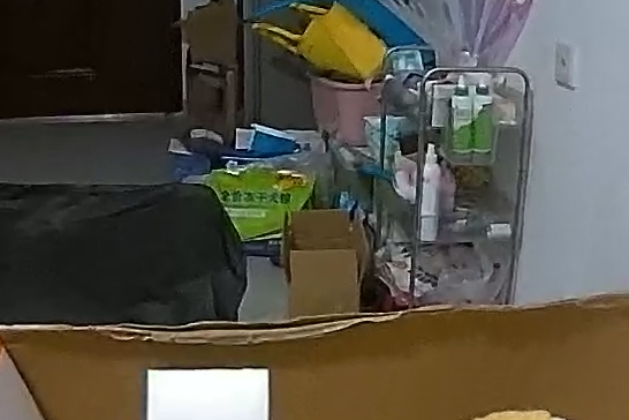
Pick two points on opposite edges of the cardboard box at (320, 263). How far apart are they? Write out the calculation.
True span ≈ 18.1 cm
Opposite edges: (286, 266), (364, 260)
Span in the image = sqrt((364 - 286)^2 + (266 - 260)^2) = 78 px
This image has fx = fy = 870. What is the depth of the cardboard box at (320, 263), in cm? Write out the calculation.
Distance from the camera = focal length * true span / span in the image = 870 * 18.1 / 78 = 201.9 cm
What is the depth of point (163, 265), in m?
1.02
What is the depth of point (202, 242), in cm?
102.0
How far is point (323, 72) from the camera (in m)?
2.50
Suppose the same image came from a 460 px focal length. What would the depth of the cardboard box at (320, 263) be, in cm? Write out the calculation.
Distance from the camera = focal length * true span / span in the image = 460 * 18.1 / 78 = 106.7 cm
